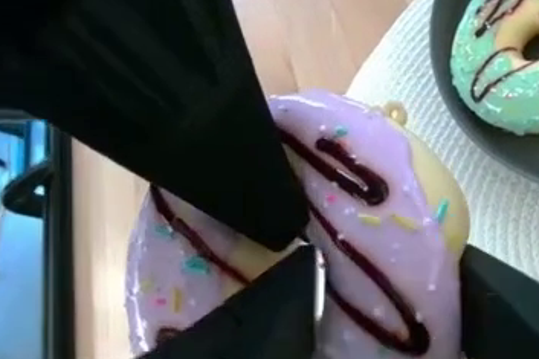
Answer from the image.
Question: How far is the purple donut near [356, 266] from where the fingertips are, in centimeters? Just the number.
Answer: 1.5

